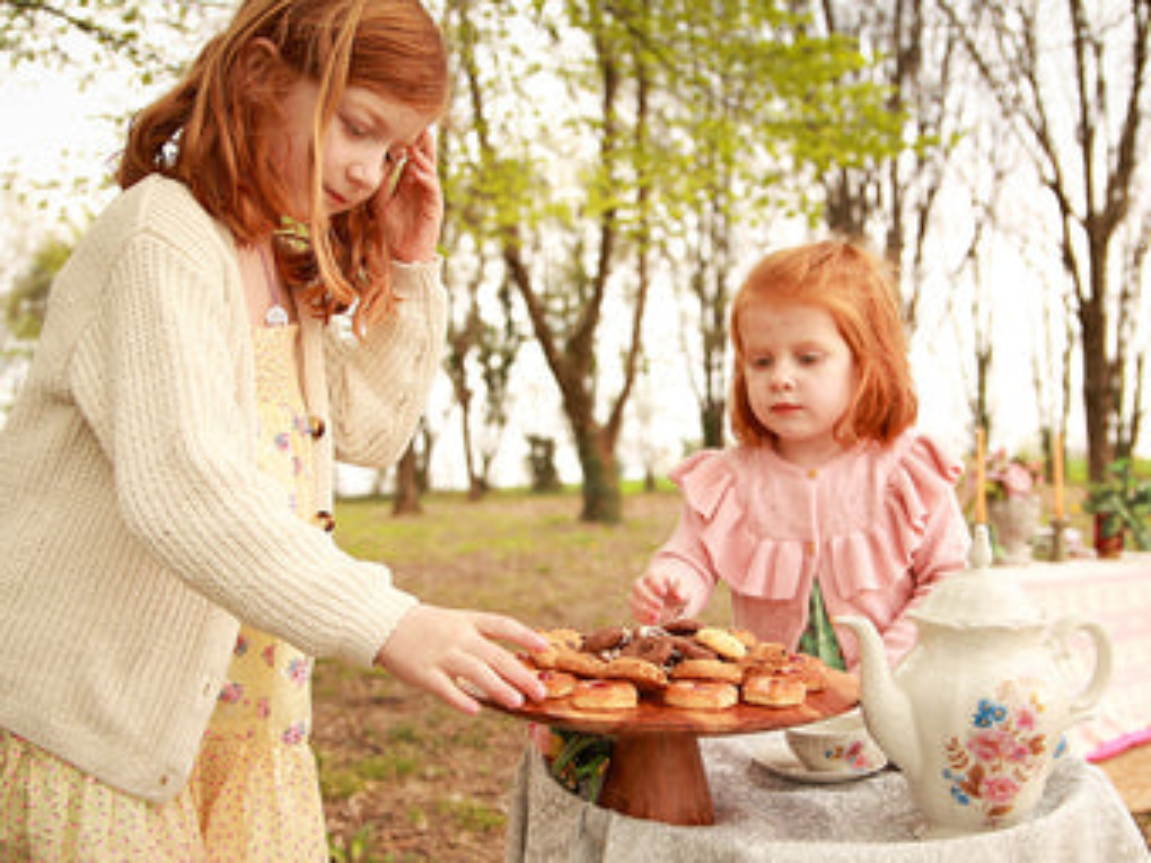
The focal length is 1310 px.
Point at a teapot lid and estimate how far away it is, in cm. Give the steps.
Position in the image: (980, 593)
Opposite edges: (932, 590), (1040, 610)
Span in pixels = √((1040 − 932)² + (610 − 590)²) = 110 px
Real span ≈ 9.0 cm
Depth = focal length × real span / span in pixels = 1310 × 9.0 / 110 = 107.2 cm
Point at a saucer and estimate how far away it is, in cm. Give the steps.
Position in the image: (800, 769)
Opposite edges: (753, 756), (881, 769)
Span in pixels = √((881 − 753)² + (769 − 756)²) = 129 px
Real span ≈ 12.8 cm
Depth = focal length × real span / span in pixels = 1310 × 12.8 / 129 = 130.0 cm
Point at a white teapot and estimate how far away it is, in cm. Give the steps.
Position in the image: (976, 695)
Opposite edges: (946, 834), (986, 529)
Span in pixels = √((986 − 946)² + (834 − 529)²) = 308 px
Real span ≈ 24.8 cm
Depth = focal length × real span / span in pixels = 1310 × 24.8 / 308 = 105.5 cm
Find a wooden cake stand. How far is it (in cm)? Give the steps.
Position in the image: (675, 746)
Opposite edges: (509, 712), (858, 702)
Span in pixels = √((858 − 509)² + (712 − 702)²) = 349 px
Real span ≈ 28.6 cm
Depth = focal length × real span / span in pixels = 1310 × 28.6 / 349 = 107.4 cm
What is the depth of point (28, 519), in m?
1.076
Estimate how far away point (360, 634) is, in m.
0.922
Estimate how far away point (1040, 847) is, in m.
1.005
